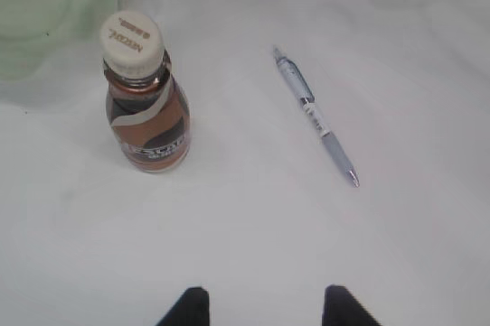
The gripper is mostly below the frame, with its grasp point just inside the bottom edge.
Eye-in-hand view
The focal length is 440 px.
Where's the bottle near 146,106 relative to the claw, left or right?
Left.
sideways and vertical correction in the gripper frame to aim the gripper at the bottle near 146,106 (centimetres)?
Left by 7.3 centimetres / up by 2.9 centimetres.
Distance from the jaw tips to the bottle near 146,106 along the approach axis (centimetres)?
About 17.9 centimetres.
